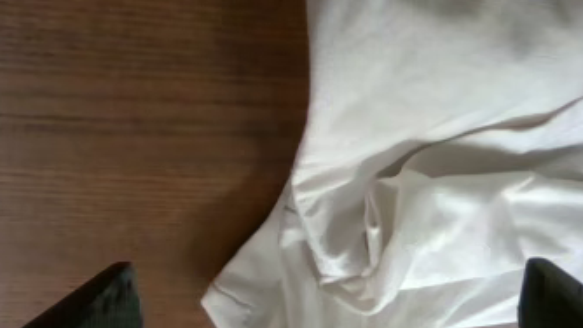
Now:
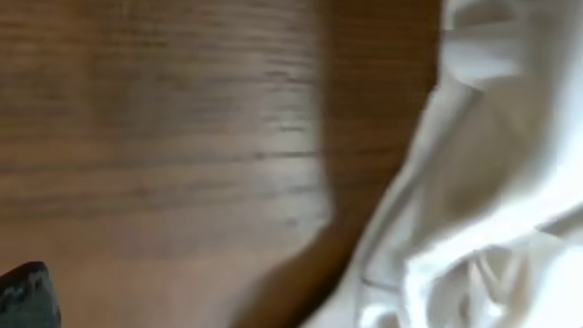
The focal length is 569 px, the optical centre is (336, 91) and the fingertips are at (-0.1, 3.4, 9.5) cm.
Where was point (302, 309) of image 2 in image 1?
[245, 232]
